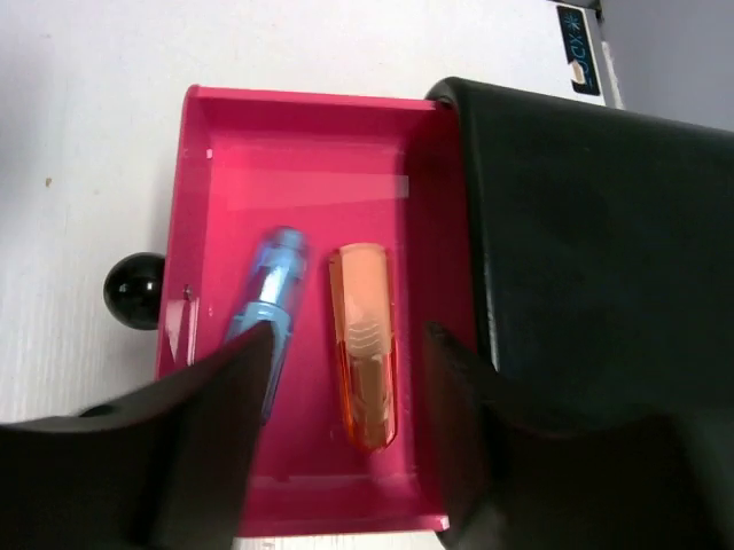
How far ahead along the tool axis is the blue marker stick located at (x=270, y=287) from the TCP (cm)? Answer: 2.5
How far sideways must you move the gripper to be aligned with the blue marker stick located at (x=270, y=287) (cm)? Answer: left by 3.1
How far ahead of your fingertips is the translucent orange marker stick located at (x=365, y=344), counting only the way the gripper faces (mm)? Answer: 14
